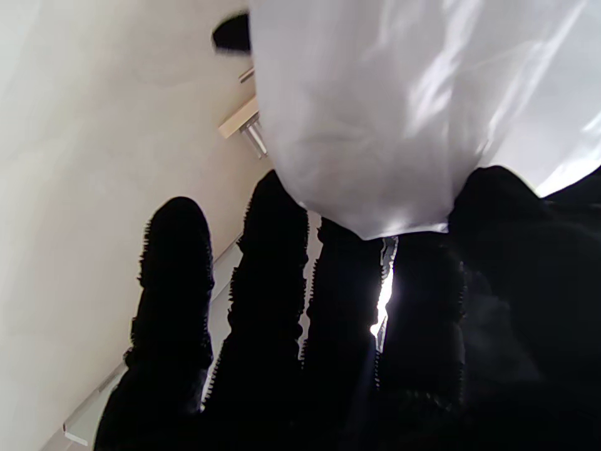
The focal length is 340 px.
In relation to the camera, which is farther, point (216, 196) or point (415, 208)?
point (216, 196)

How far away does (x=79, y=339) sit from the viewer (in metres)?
0.591

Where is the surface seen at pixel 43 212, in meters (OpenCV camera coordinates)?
(-0.378, -0.019, 0.533)

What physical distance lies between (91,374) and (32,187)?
322mm

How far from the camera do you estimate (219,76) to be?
0.678 m

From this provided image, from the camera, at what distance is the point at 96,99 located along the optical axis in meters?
0.555

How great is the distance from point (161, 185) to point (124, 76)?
0.184 metres

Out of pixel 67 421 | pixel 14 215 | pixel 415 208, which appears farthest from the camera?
pixel 67 421

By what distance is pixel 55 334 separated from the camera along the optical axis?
56.5 centimetres

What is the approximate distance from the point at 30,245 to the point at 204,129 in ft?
1.096

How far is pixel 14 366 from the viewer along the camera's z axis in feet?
1.747

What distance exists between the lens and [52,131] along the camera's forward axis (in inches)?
20.63

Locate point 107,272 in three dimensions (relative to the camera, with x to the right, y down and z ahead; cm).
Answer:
(-32.4, 8.0, 60.3)

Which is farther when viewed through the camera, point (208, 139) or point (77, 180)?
point (208, 139)

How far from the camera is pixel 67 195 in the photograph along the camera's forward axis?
550 millimetres

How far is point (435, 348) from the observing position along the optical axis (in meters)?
0.090

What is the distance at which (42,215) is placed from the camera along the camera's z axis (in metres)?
0.534

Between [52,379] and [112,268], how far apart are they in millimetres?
191

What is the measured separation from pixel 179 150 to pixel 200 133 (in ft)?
0.171

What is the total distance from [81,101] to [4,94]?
0.090m

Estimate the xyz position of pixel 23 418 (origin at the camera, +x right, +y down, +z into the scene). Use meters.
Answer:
(-0.421, 0.295, 0.548)

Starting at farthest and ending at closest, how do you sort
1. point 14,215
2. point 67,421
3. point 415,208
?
1. point 67,421
2. point 14,215
3. point 415,208

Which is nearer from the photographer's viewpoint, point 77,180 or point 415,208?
point 415,208
